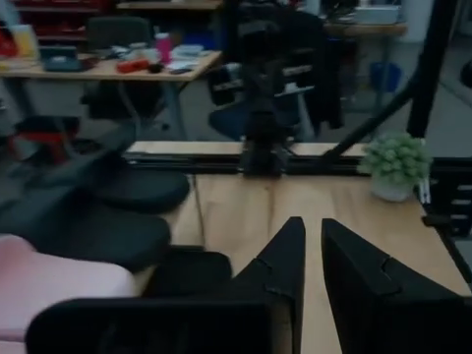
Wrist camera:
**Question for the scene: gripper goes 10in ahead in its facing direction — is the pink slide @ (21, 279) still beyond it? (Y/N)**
N.

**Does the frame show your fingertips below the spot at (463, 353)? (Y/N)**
N.

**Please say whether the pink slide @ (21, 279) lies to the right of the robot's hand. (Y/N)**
N.

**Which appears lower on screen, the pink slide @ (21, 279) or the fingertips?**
The pink slide @ (21, 279).

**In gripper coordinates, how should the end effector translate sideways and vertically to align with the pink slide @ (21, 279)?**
Left by 10.5in; down by 5.5in.

